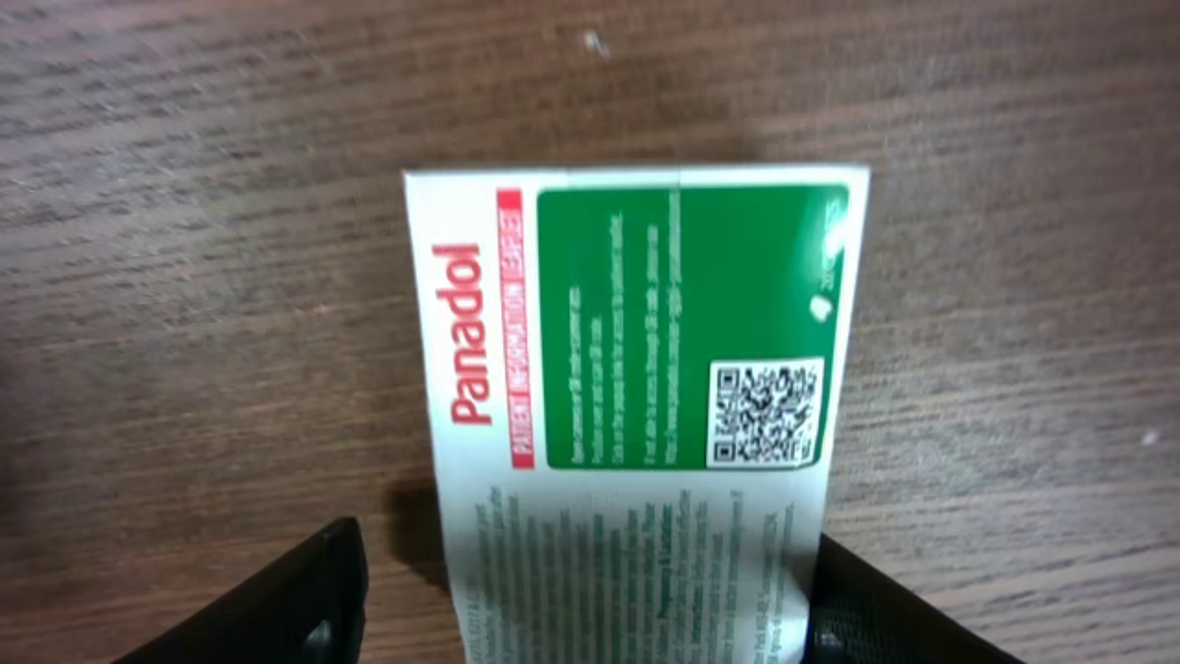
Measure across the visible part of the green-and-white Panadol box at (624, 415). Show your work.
Actual span ~ 4.8 cm
Opposite edges: (430, 415), (834, 415)
Span in the image = 834 - 430 = 404 px
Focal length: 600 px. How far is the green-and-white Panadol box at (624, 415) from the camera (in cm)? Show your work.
Distance from the camera = focal length * actual span / span in the image = 600 * 4.8 / 404 = 7.1 cm
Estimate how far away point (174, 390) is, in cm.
9.4
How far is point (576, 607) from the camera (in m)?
0.08
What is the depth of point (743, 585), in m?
0.08
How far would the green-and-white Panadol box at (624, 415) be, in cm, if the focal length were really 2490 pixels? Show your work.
Distance from the camera = focal length * actual span / span in the image = 2490 * 4.8 / 404 = 29.6 cm
